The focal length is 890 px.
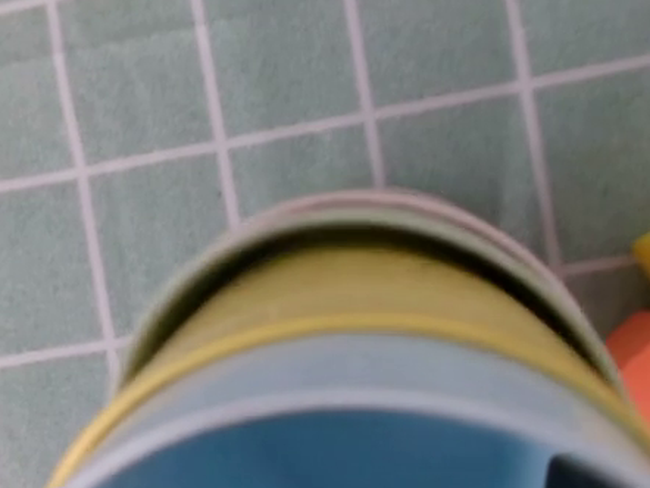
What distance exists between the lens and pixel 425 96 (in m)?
0.24

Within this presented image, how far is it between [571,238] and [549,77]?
4.3 cm

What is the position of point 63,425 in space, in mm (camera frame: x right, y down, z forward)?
(-75, 52, 250)

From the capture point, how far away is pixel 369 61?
24.2 centimetres

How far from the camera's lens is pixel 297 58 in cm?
24.4

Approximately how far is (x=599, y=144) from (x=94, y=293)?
0.14 metres

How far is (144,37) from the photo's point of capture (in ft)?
0.81

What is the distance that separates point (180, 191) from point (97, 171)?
0.03 metres

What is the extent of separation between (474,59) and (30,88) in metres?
0.12

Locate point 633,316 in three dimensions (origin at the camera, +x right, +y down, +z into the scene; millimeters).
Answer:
(78, 19, 234)

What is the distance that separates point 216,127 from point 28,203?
5.9 cm

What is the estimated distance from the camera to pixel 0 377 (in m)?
0.25

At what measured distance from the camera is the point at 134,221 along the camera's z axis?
0.25 meters

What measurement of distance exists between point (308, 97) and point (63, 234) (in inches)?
3.12

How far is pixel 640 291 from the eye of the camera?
0.774ft

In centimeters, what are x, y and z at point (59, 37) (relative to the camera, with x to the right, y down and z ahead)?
(-7.5, -5.8, 24.9)

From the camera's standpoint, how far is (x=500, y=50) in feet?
0.79

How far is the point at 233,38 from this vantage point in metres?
0.24
